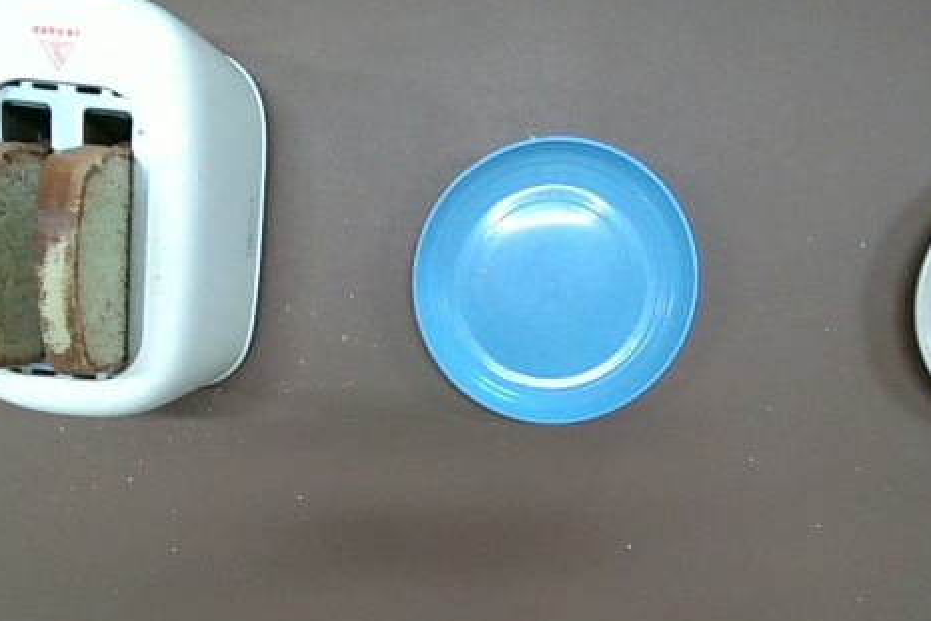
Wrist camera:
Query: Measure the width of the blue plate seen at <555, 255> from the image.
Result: My estimate is 19.5 centimetres.
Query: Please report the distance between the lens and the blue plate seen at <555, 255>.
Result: Close to 55.3 centimetres.
